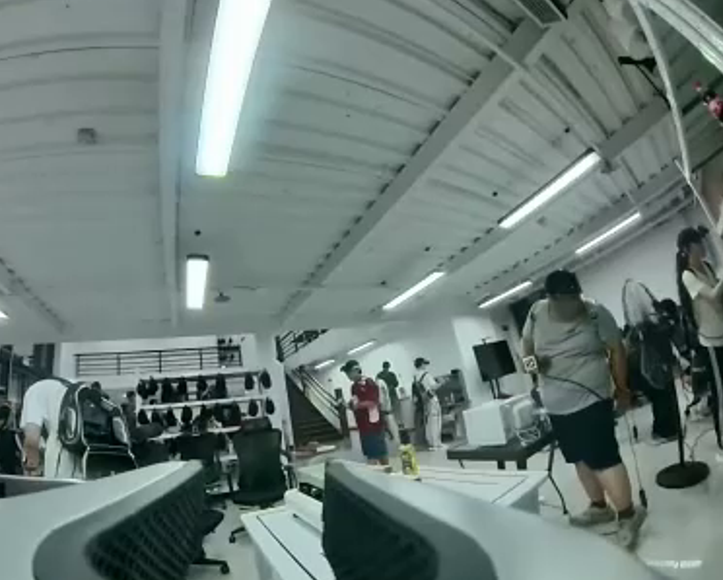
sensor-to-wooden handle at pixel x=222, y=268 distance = Can't see any wooden handle
